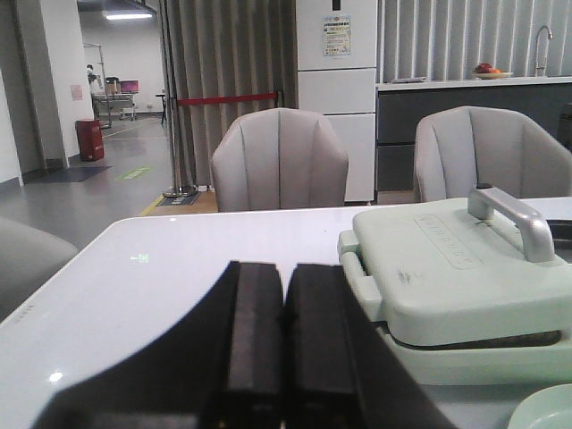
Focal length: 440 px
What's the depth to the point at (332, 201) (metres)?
Roughly 1.572 metres.
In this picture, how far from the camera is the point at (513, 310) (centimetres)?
About 34.7 centimetres.
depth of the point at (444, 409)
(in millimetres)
374 millimetres or so.
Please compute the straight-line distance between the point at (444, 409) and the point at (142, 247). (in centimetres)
Estimated: 57.4 centimetres.
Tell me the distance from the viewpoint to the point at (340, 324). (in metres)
Estimated at 0.088 metres.
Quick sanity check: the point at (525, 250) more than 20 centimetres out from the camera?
Yes
